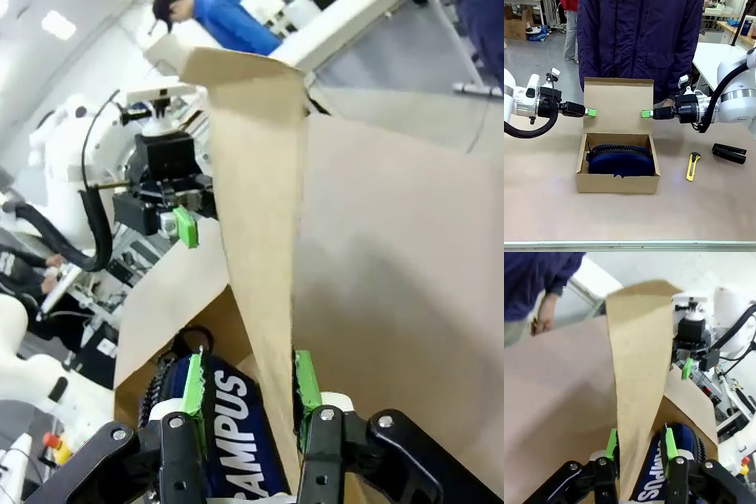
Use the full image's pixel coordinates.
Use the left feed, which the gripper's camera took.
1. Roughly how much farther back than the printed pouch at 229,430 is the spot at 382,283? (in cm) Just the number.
6.7
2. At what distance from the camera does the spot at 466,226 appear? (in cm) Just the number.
31.2
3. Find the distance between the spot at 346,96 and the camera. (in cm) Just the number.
296.0
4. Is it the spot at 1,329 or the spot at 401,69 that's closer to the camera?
spot at 1,329
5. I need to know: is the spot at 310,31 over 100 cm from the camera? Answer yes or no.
yes
